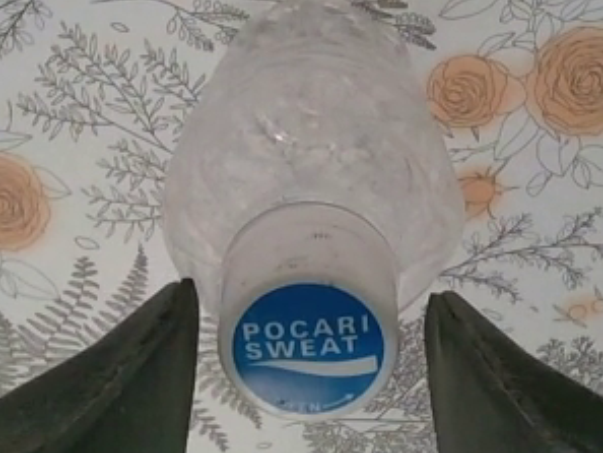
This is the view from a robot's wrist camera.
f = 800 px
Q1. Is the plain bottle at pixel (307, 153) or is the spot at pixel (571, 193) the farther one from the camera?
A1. The spot at pixel (571, 193).

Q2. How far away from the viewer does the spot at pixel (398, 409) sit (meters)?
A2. ~0.334 meters.

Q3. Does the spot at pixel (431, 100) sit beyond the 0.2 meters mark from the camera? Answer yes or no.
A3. Yes.

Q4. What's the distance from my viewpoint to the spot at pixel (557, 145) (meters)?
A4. ~0.280 meters.

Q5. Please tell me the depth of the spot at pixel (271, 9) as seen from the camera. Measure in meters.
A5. ~0.262 meters.

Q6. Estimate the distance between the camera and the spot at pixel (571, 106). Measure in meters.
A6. ~0.274 meters.

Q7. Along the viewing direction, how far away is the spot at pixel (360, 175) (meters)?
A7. ~0.150 meters.

